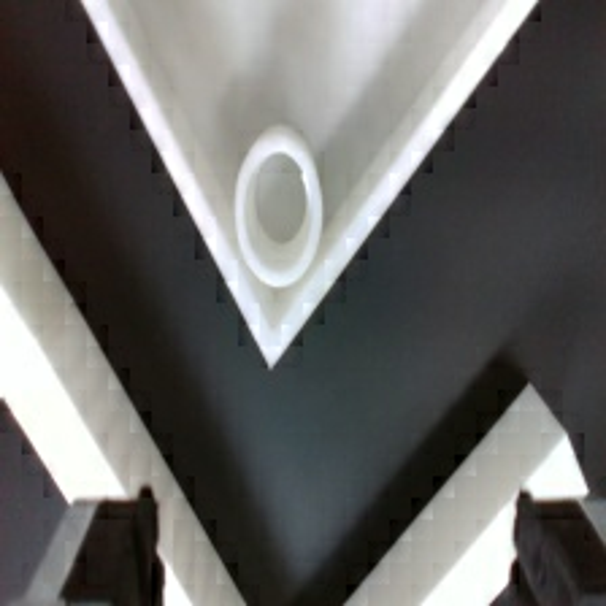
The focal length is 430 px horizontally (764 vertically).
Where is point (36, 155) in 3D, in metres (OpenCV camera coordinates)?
(-0.110, -0.033, 0.175)

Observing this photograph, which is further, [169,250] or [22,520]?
[22,520]

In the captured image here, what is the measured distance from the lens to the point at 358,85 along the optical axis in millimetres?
175

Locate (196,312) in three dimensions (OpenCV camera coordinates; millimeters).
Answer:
(-49, 4, 188)

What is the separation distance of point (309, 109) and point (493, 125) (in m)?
0.077

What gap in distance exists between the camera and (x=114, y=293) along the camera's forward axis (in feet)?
0.606

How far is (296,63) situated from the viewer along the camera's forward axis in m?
0.173

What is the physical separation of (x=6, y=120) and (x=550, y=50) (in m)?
0.222

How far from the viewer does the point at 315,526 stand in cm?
20.8

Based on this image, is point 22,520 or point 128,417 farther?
point 22,520

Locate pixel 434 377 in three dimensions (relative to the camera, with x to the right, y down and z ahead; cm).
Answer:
(5.9, 2.1, 19.8)

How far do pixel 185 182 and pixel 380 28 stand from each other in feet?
0.278

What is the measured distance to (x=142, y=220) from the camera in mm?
181

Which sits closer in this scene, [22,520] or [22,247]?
[22,247]

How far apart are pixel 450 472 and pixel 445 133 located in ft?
0.296

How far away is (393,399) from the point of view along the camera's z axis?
0.653ft

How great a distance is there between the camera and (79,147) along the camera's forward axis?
17.5 centimetres

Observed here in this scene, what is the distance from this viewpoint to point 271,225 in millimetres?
181

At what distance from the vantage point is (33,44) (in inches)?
6.61

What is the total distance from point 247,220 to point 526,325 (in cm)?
13.0

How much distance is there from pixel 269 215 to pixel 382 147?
1.98 inches
